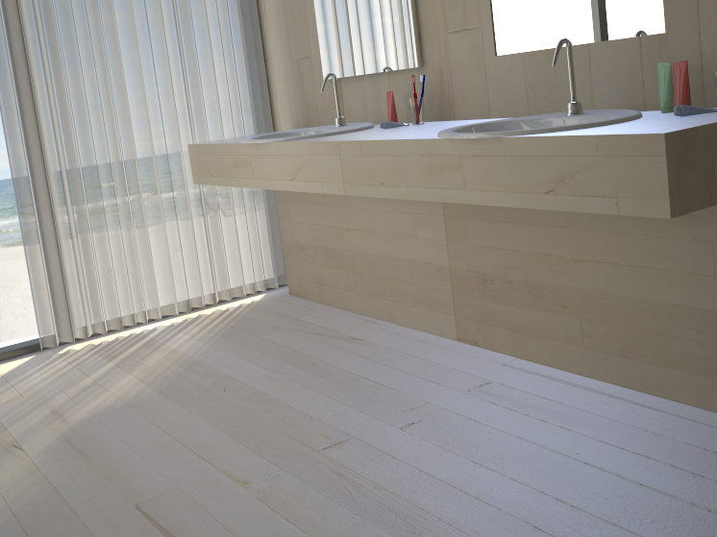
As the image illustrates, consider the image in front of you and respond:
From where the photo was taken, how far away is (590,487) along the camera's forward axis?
1945 millimetres

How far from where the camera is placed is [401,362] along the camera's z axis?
2.92 metres

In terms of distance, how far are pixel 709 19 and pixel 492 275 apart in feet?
3.48

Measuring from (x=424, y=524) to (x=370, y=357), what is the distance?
1.15 metres

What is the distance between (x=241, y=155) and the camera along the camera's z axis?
10.7 feet

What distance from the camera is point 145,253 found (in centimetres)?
371

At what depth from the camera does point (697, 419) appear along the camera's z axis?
222 centimetres

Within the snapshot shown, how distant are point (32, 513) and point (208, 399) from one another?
74cm

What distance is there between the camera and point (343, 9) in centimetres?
337

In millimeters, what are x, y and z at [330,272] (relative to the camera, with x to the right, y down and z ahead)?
(-123, 15, 3691)

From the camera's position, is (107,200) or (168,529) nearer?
(168,529)

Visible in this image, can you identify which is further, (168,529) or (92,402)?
(92,402)

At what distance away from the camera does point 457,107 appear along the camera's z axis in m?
2.98

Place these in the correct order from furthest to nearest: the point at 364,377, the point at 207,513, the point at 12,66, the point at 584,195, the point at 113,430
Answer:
the point at 12,66, the point at 364,377, the point at 113,430, the point at 207,513, the point at 584,195

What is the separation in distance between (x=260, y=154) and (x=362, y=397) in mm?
1021

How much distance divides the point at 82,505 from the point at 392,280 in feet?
4.96

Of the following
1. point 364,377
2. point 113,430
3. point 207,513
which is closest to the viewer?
point 207,513

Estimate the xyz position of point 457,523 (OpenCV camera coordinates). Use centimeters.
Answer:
(21, 54, 187)

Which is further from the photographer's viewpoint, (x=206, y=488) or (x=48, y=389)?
(x=48, y=389)

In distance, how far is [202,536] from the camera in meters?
1.94

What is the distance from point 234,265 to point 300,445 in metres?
1.73

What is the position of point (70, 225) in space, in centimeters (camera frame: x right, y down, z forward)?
(-119, -18, 350)

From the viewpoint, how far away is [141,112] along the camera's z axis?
362 centimetres
